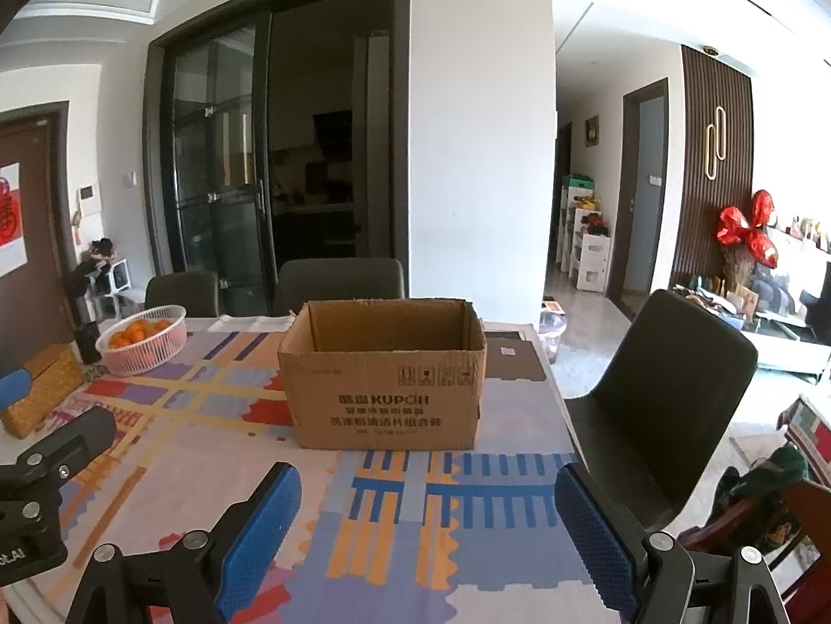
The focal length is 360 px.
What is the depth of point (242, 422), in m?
0.494
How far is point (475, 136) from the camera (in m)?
1.237
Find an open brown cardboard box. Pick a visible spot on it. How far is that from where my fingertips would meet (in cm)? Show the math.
Where the fingertips would meet: pixel (431, 462), depth ≈ 12.9 cm
Open brown cardboard box: pixel (385, 376), depth ≈ 39.0 cm
Ahead = object depth − fingertip depth = 39.0 − 12.9 = 26.1 cm
Right of the fingertips ≈ -4.7 cm
Down from the fingertips ≈ -2.2 cm
Distance = √(ahead² + right² + down²) = √(26.1² + (-4.7)² + (-2.2)²) = 26.6 cm
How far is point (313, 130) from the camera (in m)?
1.642
